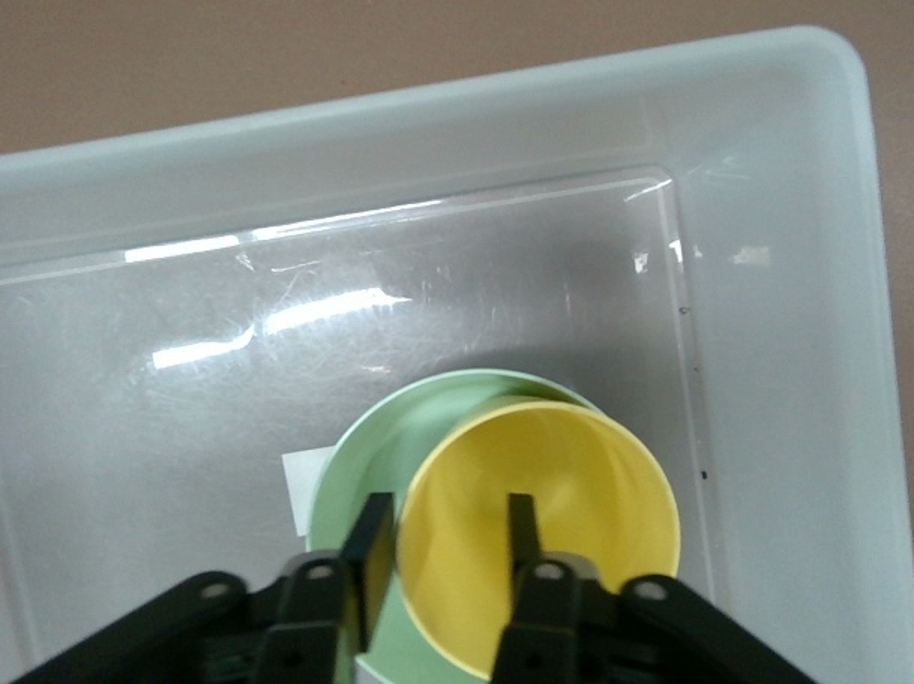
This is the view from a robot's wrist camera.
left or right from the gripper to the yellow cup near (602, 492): right
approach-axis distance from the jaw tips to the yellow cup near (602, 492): 40 mm
